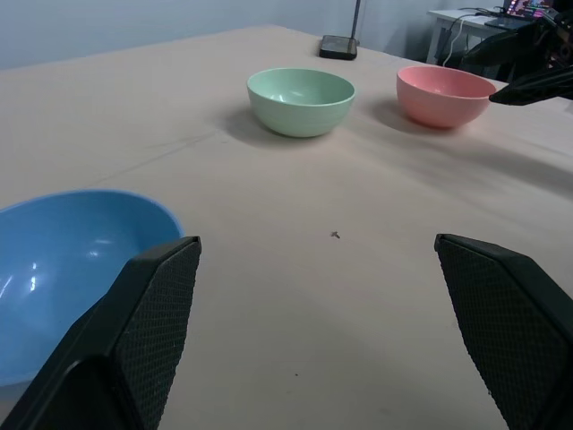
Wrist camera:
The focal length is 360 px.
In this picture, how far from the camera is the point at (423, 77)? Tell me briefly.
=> About 0.510 m.
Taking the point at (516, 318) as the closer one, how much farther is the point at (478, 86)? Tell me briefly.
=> Around 0.408 m, I think.
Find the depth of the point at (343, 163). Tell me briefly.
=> The depth is 0.390 m.
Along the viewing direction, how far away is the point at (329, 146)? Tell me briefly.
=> It's roughly 0.418 m from the lens.
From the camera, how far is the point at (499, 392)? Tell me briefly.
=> It's about 0.073 m away.
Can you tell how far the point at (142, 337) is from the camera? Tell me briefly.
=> 0.064 m or so.
